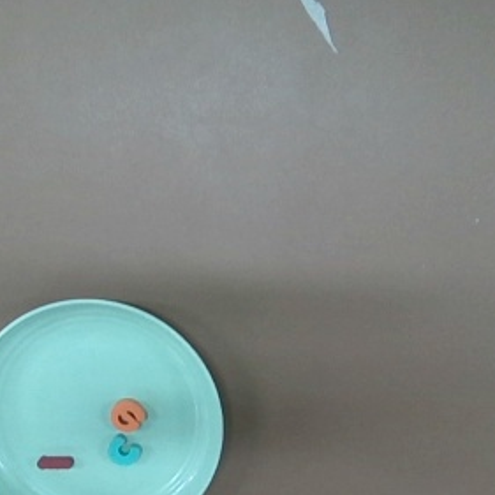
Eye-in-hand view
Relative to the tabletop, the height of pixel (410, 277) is 0.0 in.
